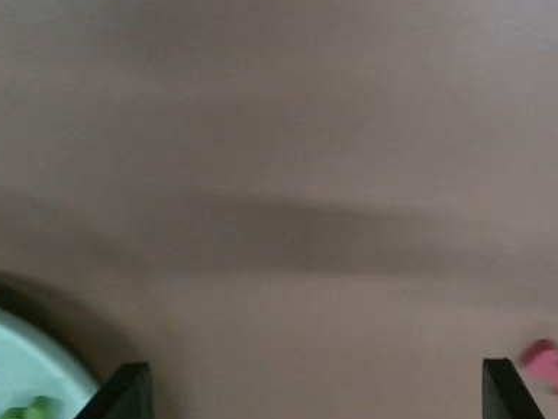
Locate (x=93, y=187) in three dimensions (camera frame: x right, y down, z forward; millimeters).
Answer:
(-80, -10, 256)

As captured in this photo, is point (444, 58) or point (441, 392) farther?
point (441, 392)

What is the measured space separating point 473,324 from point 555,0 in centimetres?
14.4

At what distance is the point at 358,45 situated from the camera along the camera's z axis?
8.46 inches

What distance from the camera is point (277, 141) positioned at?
23.5cm

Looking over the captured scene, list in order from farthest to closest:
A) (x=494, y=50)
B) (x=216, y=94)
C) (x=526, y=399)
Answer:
(x=216, y=94) > (x=494, y=50) > (x=526, y=399)

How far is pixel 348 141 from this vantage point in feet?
0.754

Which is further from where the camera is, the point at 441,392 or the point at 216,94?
the point at 441,392

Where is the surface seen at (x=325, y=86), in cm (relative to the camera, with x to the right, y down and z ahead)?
(1.9, -5.0, 22.3)

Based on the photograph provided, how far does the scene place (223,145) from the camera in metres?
0.239

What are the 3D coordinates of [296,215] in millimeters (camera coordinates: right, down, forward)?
(8, 2, 246)

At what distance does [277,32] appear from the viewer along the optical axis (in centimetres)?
21.8

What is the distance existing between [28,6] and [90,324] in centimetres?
14.4

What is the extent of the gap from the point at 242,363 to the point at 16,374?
0.356ft

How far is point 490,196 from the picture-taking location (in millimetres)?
228

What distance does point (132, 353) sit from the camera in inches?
11.24

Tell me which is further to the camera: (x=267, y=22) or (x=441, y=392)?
(x=441, y=392)

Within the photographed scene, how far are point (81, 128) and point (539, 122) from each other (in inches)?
7.50

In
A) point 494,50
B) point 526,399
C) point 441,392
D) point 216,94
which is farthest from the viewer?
point 441,392

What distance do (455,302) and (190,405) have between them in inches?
5.52

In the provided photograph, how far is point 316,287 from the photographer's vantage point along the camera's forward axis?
0.257 metres

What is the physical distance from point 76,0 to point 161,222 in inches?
3.83

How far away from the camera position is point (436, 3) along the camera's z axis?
8.03 inches
